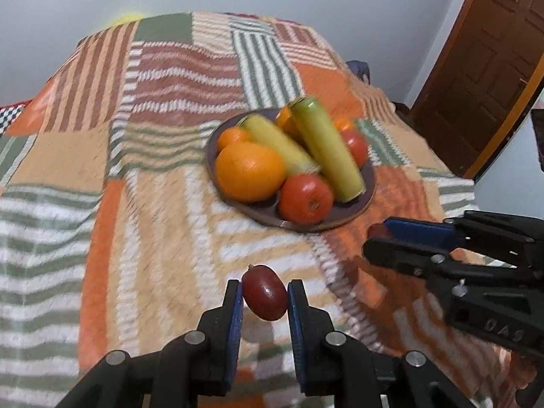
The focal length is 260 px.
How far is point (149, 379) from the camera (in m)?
0.062
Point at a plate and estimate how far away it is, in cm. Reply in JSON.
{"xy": [265, 212], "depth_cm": 23.1}
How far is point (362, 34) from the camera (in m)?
1.265
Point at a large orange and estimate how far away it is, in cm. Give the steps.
Location: (248, 170)
Opposite edges: (215, 172), (285, 172)
Apparent size = 285 - 215 = 70 px
True size: about 6.2 cm
Depth = focal length * true size / apparent size = 260 * 6.2 / 70 = 23.0 cm
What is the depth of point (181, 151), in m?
0.275
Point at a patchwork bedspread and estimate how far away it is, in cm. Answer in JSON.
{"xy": [86, 232], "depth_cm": 18.6}
